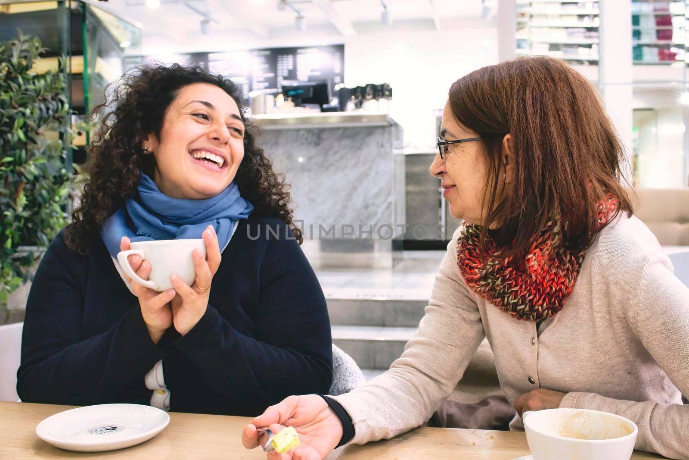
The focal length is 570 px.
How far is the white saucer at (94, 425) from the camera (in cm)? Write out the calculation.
Opposite edges: (35, 431), (169, 421)
True size ≈ 20.4 cm
Size in the image = √((169 − 35)² + (431 − 421)²) = 134 px
Distance = focal length × true size ÷ size in the image = 570 × 20.4 ÷ 134 = 86.8 cm
